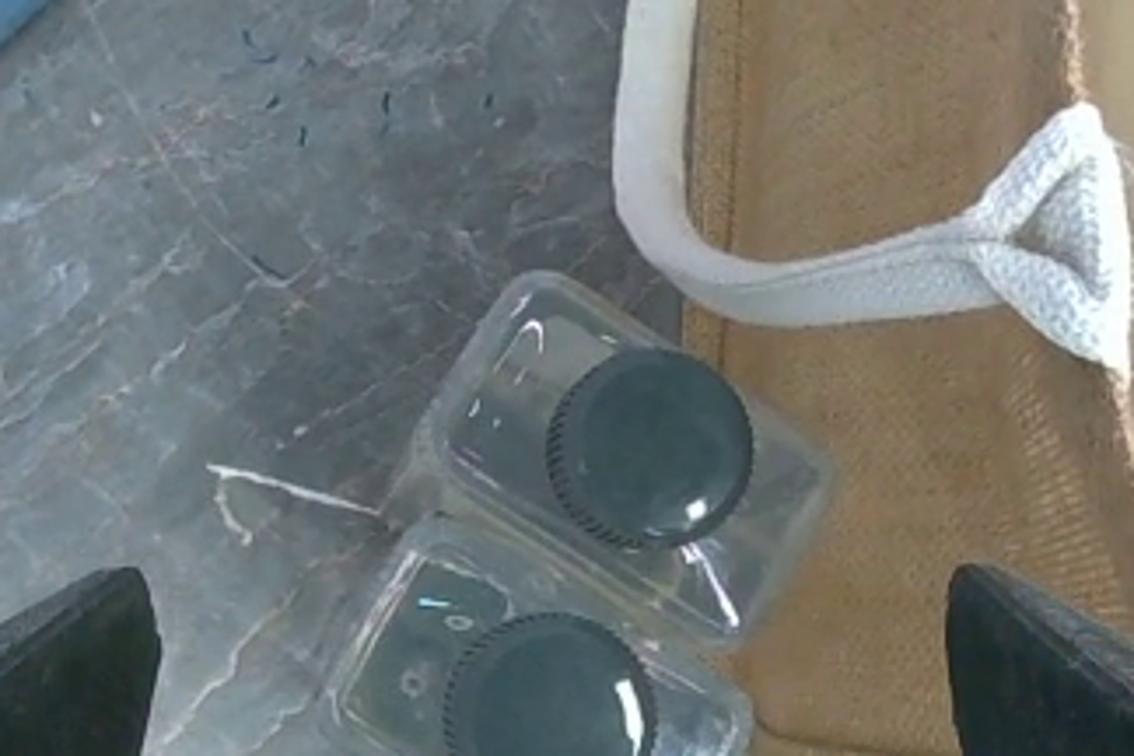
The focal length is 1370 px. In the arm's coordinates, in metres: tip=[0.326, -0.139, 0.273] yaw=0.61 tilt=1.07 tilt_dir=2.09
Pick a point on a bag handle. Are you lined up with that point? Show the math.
Bag handle: pixel (1044, 246)
Spot straight below the gripper: (465, 617)
Error right in the picture ≈ 0.076 m
Error up in the picture ≈ 0.049 m
Picture right, in the arm's axes = (cos(yaw), sin(yaw)) = (cos(0.61), sin(0.61)) = (0.820, 0.573)
Picture up, in the arm's axes = (-sin(yaw), cos(yaw)) = (-0.573, 0.820)
Move = error right × picture right + error up × picture up = 0.076 × (0.820, 0.573) + 0.049 × (-0.573, 0.820) = (0.034, 0.084) m
Target = tip + move = (0.326, -0.139) + (0.034, 0.084) = (0.360, -0.055) m
Distance to move = √(0.034² + 0.084²) = 0.091 m
Lined up (within 0.02 m)? 0.091 ≥ 0.02, so no
